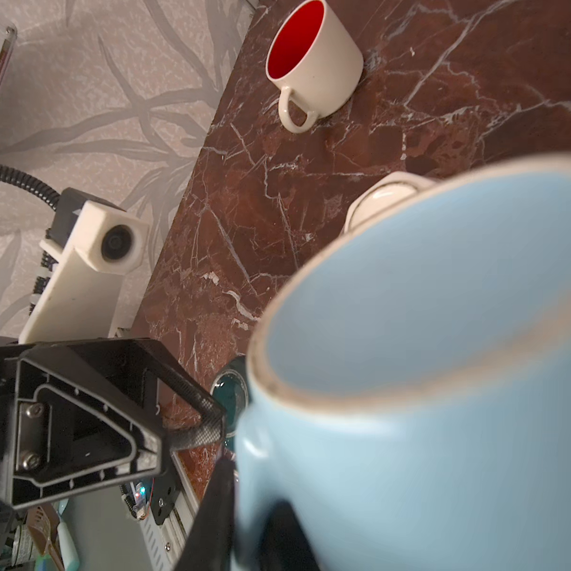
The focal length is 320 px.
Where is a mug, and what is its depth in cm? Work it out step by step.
Position in the image: (315, 62)
Edges: (280, 27), (336, 109)
Size in pixels = sqrt((336 - 280)^2 + (109 - 27)^2) = 99 px
True size ≈ 11.3 cm
Depth = focal length * true size / size in pixels = 320 * 11.3 / 99 = 36.5 cm
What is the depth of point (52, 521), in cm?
69.4
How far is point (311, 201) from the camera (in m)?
0.391
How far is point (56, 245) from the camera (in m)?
0.176
